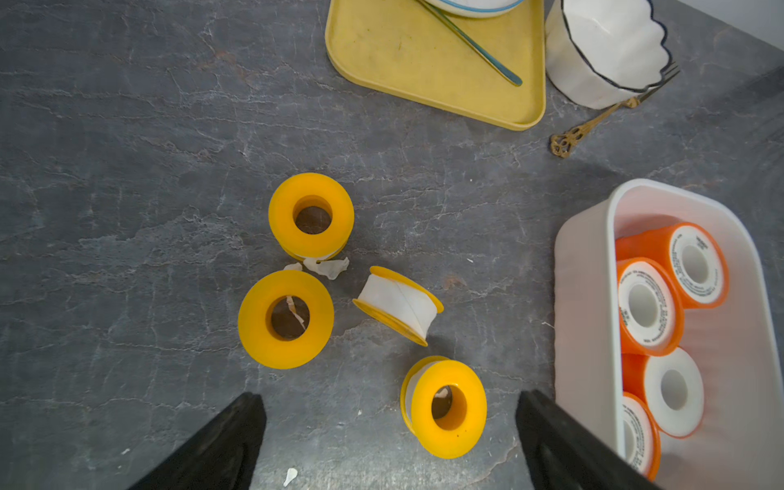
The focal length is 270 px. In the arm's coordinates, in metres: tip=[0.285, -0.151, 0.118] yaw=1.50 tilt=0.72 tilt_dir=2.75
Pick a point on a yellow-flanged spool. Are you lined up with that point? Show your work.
Yellow-flanged spool: at (450, 434)
Going straight down, the gripper lands at: (348, 353)
Error right in the image ≈ 0.068 m
Error up in the image ≈ -0.048 m
Image right, in the arm's axes = (cos(yaw), sin(yaw)) = (cos(1.50), sin(1.50)) = (0.071, 0.997)
Image up, in the arm's axes = (-sin(yaw), cos(yaw)) = (-0.997, 0.071)
Move = error right · image right + error up · image up = 0.068 · (0.071, 0.997) + (-0.048) · (-0.997, 0.071) = (0.053, 0.064) m
Target = tip + move = (0.285, -0.151) + (0.053, 0.064) = (0.338, -0.087) m
Distance to move = √(0.053² + 0.064²) = 0.083 m
Lined up (within 0.02 m)? 0.083 ≥ 0.02, so no
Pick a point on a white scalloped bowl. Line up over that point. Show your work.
White scalloped bowl: at (608, 56)
Going straight down, the gripper lands at: (348, 353)
Error right in the image ≈ 0.291 m
Error up in the image ≈ 0.300 m
Image right, in the arm's axes = (cos(yaw), sin(yaw)) = (cos(1.50), sin(1.50)) = (0.071, 0.997)
Image up, in the arm's axes = (-sin(yaw), cos(yaw)) = (-0.997, 0.071)
Move = error right · image right + error up · image up = 0.291 · (0.071, 0.997) + 0.300 · (-0.997, 0.071) = (-0.278, 0.311) m
Target = tip + move = (0.285, -0.151) + (-0.278, 0.311) = (0.007, 0.160) m
Distance to move = √((-0.278)² + 0.311²) = 0.417 m
Lined up already (within 0.02 m)? 0.417 ≥ 0.02, so no
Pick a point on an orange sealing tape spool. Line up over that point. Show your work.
Orange sealing tape spool: at (649, 300)
Going straight down, the gripper lands at: (348, 353)
Error right in the image ≈ 0.233 m
Error up in the image ≈ 0.037 m
Image right, in the arm's axes = (cos(yaw), sin(yaw)) = (cos(1.50), sin(1.50)) = (0.071, 0.997)
Image up, in the arm's axes = (-sin(yaw), cos(yaw)) = (-0.997, 0.071)
Move = error right · image right + error up · image up = 0.233 · (0.071, 0.997) + 0.037 · (-0.997, 0.071) = (-0.020, 0.235) m
Target = tip + move = (0.285, -0.151) + (-0.020, 0.235) = (0.265, 0.084) m
Distance to move = √((-0.020)² + 0.235²) = 0.236 m
Lined up already (within 0.02 m)? 0.236 ≥ 0.02, so no
